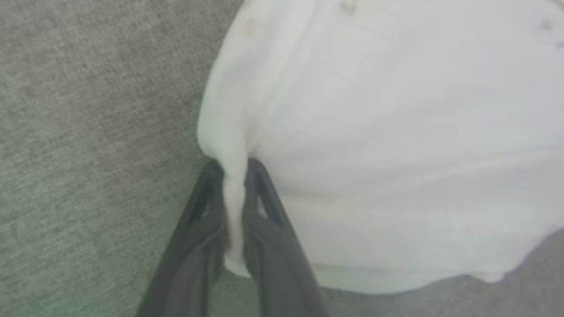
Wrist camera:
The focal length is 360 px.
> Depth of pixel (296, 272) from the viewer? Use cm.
Approximately 6.9 cm
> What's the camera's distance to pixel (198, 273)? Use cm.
Approximately 6.8 cm
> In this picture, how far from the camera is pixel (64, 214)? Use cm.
Approximately 8.2 cm
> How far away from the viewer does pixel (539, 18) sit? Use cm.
Approximately 10.9 cm
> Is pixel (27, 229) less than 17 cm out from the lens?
Yes
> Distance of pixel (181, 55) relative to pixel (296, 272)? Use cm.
Approximately 5.7 cm
